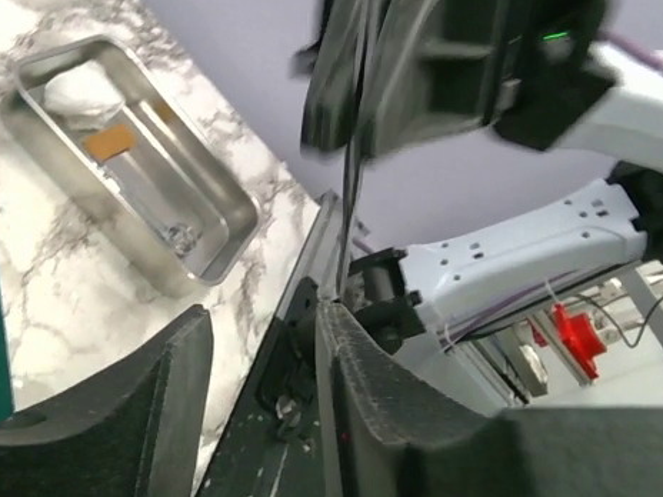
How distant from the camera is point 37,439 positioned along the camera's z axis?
59 millimetres

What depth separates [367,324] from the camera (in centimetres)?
50.5

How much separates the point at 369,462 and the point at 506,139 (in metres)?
0.268

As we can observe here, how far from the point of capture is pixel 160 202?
53.1 centimetres

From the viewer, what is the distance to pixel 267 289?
1.992 ft

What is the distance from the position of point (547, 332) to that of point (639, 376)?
1199mm

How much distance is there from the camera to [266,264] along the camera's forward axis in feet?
2.054

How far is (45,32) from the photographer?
51.9 cm

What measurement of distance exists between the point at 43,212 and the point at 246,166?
30.9cm

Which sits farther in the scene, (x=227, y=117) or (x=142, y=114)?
(x=227, y=117)

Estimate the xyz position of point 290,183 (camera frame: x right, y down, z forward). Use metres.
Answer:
(-0.057, -0.089, 0.765)

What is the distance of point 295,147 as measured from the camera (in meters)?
0.802

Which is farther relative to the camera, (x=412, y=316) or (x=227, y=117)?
(x=227, y=117)

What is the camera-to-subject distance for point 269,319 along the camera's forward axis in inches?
22.90

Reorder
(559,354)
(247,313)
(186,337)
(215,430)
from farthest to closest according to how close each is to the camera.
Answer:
(559,354), (247,313), (215,430), (186,337)

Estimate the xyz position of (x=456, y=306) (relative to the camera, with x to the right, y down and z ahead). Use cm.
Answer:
(11.0, 5.1, 50.7)

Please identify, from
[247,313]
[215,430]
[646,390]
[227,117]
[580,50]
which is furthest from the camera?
[646,390]

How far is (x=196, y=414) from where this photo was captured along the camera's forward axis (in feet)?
0.409

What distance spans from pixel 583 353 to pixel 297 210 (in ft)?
3.372

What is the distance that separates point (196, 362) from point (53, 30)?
20.90 inches

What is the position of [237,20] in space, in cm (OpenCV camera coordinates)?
(-12.2, -29.7, 71.9)

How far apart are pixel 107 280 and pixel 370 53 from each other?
0.368m

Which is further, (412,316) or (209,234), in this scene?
(209,234)
